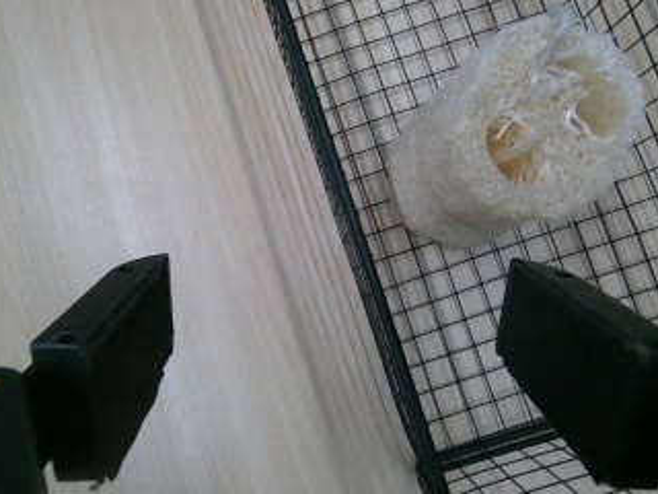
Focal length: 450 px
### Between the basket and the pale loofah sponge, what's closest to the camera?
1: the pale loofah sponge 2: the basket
1

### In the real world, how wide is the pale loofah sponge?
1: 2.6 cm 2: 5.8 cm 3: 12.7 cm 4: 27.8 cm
2

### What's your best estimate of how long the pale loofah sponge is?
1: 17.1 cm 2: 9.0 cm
2

